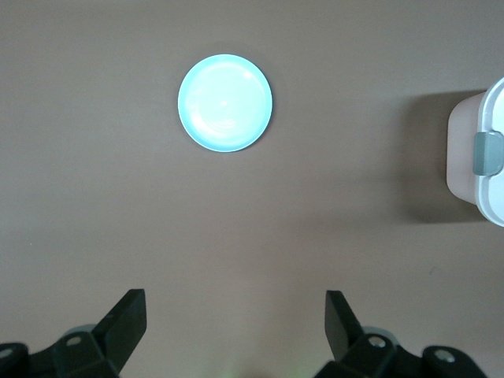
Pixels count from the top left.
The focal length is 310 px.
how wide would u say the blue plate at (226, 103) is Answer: Approximately 187 mm.
